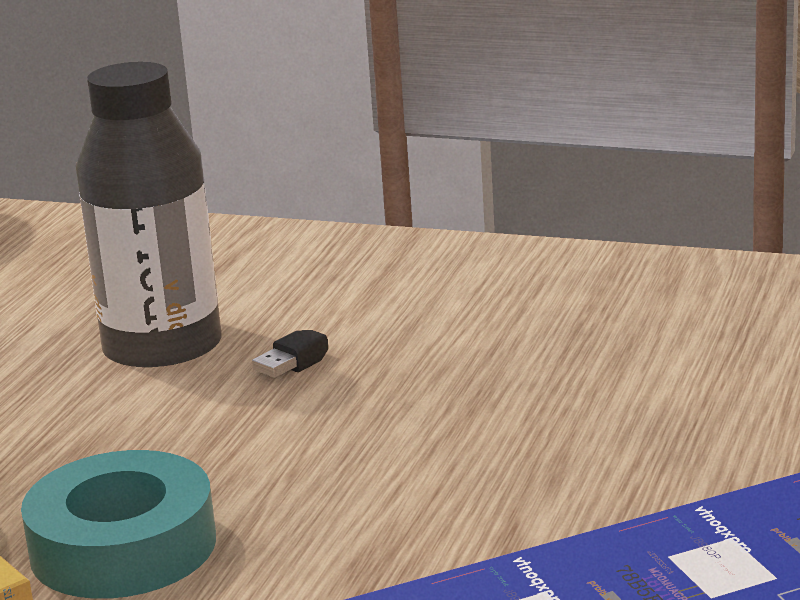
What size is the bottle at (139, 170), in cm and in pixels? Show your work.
True size ≈ 11.6 cm
Edges: (125, 63), (165, 365)
Apparent size = √((165 − 125)² + (365 − 63)²) = 305 px
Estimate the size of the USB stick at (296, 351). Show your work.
True size ≈ 3.1 cm
Edges: (257, 371), (326, 336)
Apparent size = √((326 − 257)² + (371 − 336)²) = 77 px
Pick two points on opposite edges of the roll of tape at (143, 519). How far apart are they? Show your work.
True size ≈ 5.9 cm
Edges: (26, 539), (212, 508)
Apparent size = √((212 − 26)² + (539 − 508)²) = 189 px
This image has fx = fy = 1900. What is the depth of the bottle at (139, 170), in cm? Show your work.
Depth = focal length × true size / apparent size = 1900 × 11.6 / 305 = 72.3 cm
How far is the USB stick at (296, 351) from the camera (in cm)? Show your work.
Depth = focal length × true size / apparent size = 1900 × 3.1 / 77 = 76.5 cm
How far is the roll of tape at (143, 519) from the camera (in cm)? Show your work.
Depth = focal length × true size / apparent size = 1900 × 5.9 / 189 = 59.3 cm
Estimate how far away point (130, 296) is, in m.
0.722
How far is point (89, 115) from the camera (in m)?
3.895
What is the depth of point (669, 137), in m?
1.806
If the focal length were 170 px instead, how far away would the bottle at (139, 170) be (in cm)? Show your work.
Depth = focal length × true size / apparent size = 170 × 11.6 / 305 = 6.5 cm
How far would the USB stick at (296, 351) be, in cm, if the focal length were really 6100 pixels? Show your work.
Depth = focal length × true size / apparent size = 6100 × 3.1 / 77 = 245.6 cm
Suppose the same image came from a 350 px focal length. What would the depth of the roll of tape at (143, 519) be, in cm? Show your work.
Depth = focal length × true size / apparent size = 350 × 5.9 / 189 = 10.9 cm
